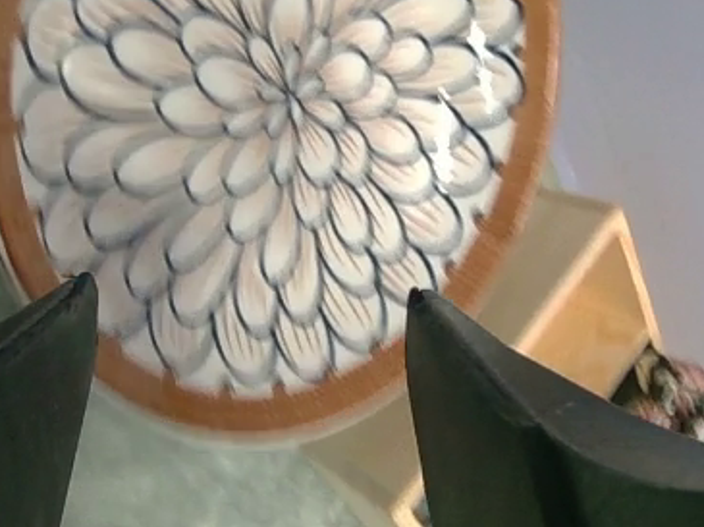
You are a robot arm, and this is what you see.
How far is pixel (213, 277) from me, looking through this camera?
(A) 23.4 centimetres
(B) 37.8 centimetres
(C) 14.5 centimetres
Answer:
A
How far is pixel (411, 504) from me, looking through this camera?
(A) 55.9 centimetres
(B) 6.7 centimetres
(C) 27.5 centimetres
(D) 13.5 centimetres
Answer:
C
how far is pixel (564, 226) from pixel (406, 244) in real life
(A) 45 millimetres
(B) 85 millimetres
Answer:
B
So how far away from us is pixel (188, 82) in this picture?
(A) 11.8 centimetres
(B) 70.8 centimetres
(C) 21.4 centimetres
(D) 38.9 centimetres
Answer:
C
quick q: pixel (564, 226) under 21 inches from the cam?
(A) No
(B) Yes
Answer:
B
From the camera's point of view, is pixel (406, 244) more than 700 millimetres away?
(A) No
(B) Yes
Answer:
A
